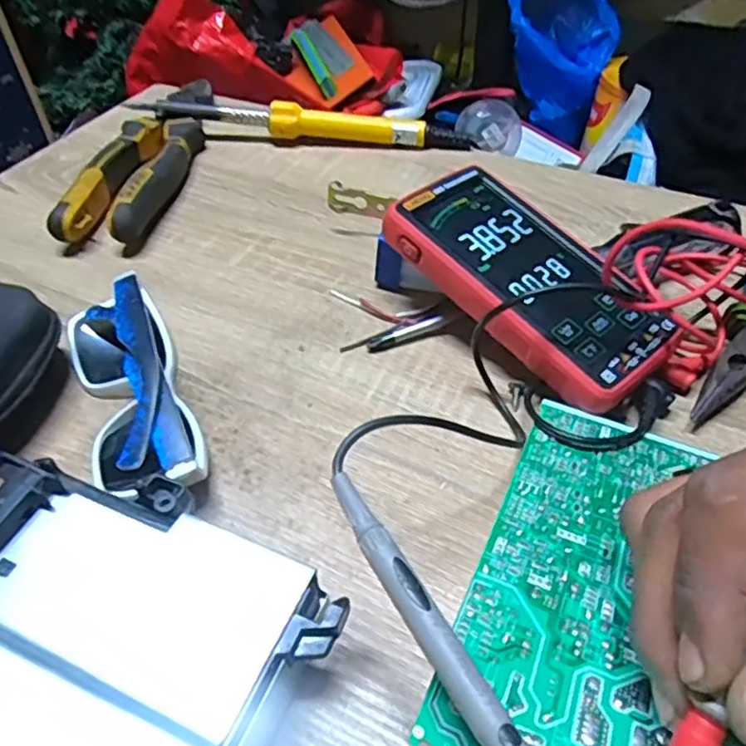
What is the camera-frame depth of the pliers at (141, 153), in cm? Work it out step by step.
Edge pixels: (201, 79), (76, 251)
Actual size across the view ≈ 15.7 cm
Apparent size = sqrt((201 - 76)^2 + (251 - 79)^2) = 213 px
Focal length ≈ 660 px
Distance = focal length * actual size / apparent size = 660 * 15.7 / 213 = 48.6 cm
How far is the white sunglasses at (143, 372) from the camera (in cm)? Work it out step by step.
Edge pixels: (132, 270), (170, 479)
Actual size across the view ≈ 10.0 cm
Apparent size = sqrt((170 - 132)^2 + (479 - 270)^2) = 212 px
Distance = focal length * actual size / apparent size = 660 * 10.0 / 212 = 31.1 cm
